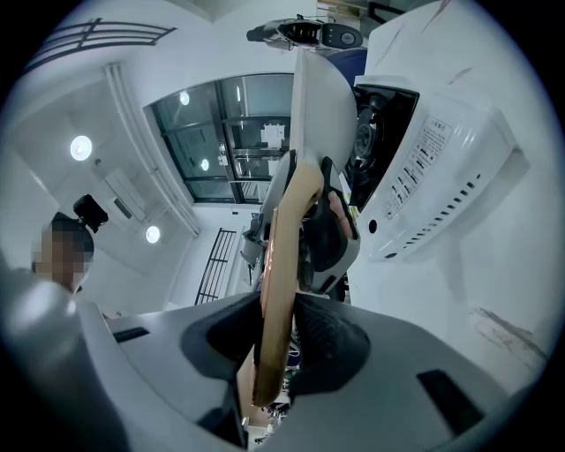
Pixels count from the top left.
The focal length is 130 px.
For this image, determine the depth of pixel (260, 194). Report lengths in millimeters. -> 4126 mm or so.
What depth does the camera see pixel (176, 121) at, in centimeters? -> 223.9 cm.
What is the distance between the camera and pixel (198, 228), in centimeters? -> Looks like 504.0 cm.
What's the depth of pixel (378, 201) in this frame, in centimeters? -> Close to 17.6 cm.
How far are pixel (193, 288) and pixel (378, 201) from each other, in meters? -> About 5.081 m, straight-line.
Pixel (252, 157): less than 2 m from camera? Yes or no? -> no
